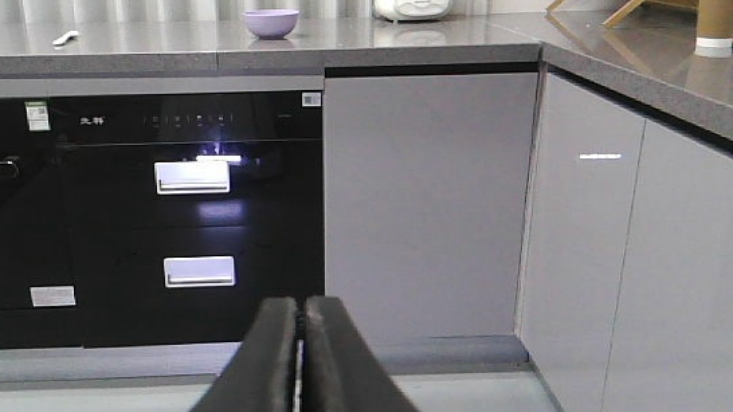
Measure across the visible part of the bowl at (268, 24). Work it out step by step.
True size ≈ 11.3 cm
Endpoints: (246, 24), (296, 24)
Apparent size = 296 - 246 = 50 px
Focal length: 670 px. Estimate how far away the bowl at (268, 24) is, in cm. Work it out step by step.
Depth = focal length × true size / apparent size = 670 × 11.3 / 50 = 151.4 cm
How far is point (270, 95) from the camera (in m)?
1.418
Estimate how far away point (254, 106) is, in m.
1.425
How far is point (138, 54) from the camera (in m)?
1.371
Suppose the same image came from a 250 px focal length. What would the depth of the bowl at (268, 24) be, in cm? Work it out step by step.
Depth = focal length × true size / apparent size = 250 × 11.3 / 50 = 56.5 cm
